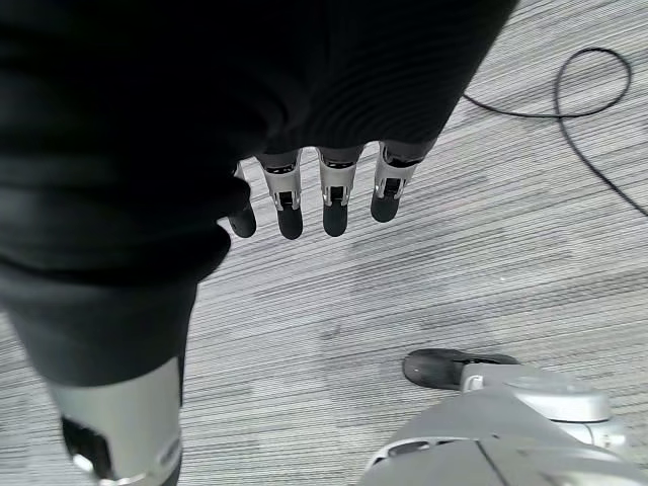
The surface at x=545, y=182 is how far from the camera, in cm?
57cm
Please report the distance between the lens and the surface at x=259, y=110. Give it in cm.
6cm
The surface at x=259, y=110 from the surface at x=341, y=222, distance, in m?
0.12m
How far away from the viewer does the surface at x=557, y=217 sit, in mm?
553mm
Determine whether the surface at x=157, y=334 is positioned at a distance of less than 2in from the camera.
no
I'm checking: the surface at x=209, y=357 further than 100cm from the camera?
no
